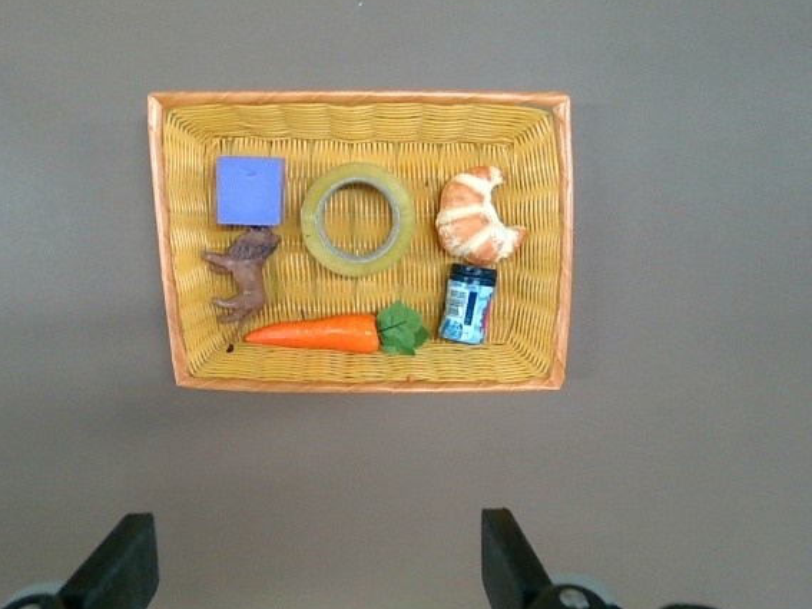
### Check whether the width of the yellow basket at (426, 136) is under 11 inches.
No

### Edge to edge, how wide is the tape at (355, 172)?
4.5 inches

### what depth is the yellow basket at (426, 136) at
22.1 inches

